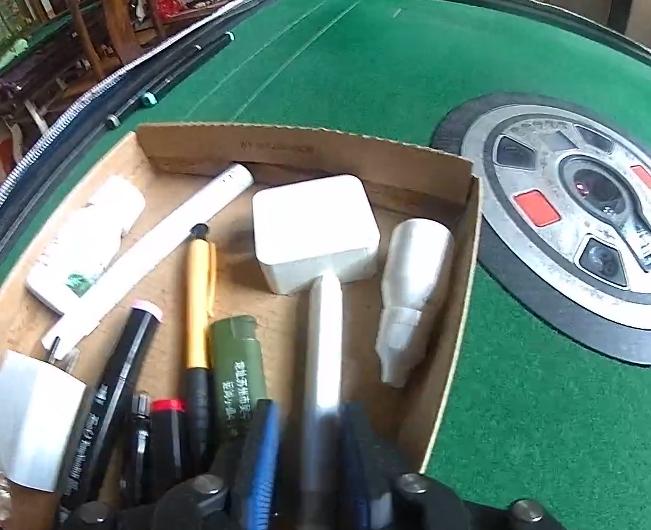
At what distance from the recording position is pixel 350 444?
0.10 metres

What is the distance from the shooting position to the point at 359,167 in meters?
0.17

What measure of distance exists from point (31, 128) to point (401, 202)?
2046mm

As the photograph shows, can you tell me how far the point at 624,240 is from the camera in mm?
170

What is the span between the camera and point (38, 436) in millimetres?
111

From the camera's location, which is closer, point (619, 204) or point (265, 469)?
point (265, 469)

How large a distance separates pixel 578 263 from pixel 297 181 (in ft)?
0.51

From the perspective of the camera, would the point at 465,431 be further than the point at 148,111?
No

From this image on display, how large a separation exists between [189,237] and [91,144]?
0.19 meters

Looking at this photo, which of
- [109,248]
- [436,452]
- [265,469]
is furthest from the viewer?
[109,248]

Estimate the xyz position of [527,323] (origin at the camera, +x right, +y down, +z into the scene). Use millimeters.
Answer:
(90, 23, 149)

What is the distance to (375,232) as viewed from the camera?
0.15 metres

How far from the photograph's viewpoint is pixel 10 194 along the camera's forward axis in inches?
9.71

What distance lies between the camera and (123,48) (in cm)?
106.0

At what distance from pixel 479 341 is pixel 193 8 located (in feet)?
8.95

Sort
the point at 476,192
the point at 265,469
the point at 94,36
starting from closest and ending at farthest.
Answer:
the point at 265,469 → the point at 476,192 → the point at 94,36

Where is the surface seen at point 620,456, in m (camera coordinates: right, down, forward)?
(0.127, 0.075, 0.108)

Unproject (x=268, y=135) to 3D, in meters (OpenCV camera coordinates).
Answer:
(-0.028, -0.066, 0.184)

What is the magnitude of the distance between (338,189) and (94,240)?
0.12m

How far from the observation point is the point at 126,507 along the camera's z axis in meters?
0.10

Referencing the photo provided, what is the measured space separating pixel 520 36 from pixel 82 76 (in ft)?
5.25

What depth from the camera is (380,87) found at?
0.27 meters

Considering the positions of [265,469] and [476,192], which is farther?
[476,192]
